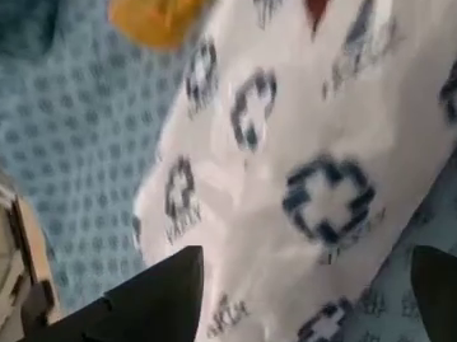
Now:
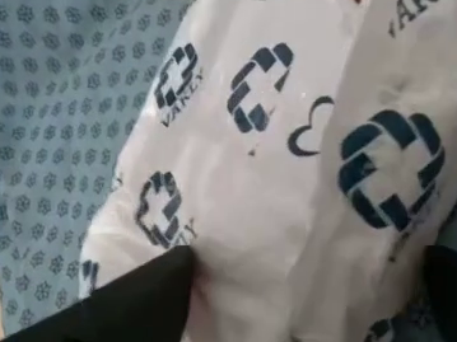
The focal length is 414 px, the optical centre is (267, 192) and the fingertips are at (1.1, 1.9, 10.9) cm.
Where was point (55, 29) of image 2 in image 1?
[72, 112]
